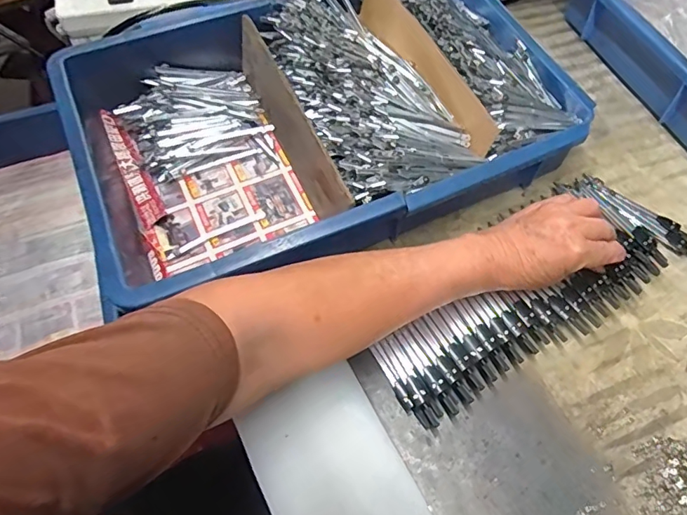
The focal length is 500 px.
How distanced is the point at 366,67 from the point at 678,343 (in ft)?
1.20

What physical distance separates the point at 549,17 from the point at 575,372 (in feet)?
1.48

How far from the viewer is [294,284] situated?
1.031 feet

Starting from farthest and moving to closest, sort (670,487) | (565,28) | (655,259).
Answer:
(565,28) → (655,259) → (670,487)

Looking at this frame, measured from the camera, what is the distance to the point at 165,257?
44.5 centimetres

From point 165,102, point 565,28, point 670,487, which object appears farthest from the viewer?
point 565,28

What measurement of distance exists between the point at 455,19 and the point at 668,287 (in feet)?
1.04

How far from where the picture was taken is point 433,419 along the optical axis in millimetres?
363

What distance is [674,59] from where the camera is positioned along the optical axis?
0.46 meters

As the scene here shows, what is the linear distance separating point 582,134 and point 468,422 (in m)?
0.27

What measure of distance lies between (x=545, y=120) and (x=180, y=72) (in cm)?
36.2

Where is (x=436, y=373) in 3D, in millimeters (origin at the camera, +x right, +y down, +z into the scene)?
(73, 89, 374)

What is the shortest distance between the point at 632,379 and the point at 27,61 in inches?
62.39

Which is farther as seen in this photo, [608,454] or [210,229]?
[210,229]

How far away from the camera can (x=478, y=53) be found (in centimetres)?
45.0

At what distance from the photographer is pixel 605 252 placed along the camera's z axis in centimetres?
36.7

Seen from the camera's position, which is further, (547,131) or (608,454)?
(547,131)

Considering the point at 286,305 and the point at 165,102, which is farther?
the point at 165,102

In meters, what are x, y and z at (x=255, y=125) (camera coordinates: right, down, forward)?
(-0.085, -0.133, 0.512)

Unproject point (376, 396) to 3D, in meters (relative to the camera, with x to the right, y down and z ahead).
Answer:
(0.028, 0.109, 0.389)

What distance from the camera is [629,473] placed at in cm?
34.8

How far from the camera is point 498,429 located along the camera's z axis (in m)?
0.37

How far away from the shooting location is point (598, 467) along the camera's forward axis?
1.153ft
